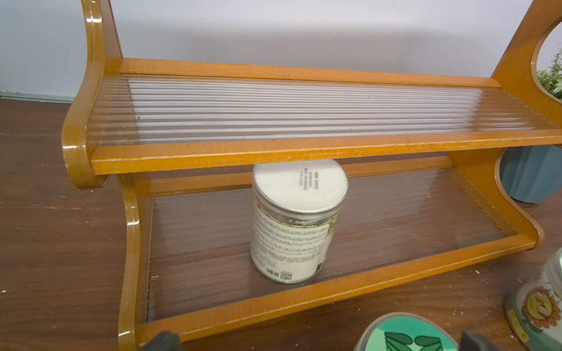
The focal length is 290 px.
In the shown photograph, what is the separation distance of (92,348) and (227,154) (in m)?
0.196

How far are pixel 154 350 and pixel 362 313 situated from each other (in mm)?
254

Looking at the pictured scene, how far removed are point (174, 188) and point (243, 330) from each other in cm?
18.2

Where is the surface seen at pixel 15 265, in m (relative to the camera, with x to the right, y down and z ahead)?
(-0.248, 0.078, 0.304)

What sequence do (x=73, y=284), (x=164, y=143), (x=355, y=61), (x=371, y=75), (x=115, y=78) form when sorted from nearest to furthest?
(x=164, y=143), (x=115, y=78), (x=73, y=284), (x=371, y=75), (x=355, y=61)

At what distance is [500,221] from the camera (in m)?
0.389

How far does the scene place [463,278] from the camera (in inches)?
13.03

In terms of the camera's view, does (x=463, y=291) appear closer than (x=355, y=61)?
Yes

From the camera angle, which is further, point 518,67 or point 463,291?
point 518,67

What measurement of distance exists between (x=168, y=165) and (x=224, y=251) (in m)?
0.159

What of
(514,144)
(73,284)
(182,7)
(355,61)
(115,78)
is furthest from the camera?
(355,61)

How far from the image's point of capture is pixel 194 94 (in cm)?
26.4

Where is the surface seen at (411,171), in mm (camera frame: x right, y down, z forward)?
(220, -5, 456)

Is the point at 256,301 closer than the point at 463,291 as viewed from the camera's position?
Yes

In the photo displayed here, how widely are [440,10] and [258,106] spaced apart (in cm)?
43.0

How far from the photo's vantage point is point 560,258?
0.831ft

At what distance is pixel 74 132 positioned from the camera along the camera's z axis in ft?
0.549

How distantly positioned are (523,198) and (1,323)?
26.46 inches

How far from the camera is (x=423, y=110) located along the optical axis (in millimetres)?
300

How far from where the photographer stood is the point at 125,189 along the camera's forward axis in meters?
0.272

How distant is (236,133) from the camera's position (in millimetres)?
226

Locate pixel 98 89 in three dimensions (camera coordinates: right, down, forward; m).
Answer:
(-0.113, -0.051, 0.196)

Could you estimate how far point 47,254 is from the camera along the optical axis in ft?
1.031
